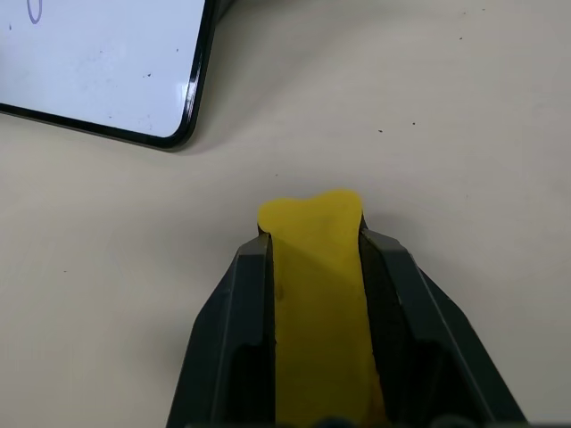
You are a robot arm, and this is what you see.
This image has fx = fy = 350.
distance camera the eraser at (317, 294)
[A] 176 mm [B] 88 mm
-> B
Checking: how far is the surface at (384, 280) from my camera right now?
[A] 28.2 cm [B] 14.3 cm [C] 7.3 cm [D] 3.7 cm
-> C
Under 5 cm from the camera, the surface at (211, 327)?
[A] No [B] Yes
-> A
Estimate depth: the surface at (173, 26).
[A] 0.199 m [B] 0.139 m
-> B
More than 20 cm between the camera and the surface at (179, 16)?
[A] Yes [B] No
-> B
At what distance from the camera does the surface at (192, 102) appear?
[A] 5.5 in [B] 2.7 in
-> A
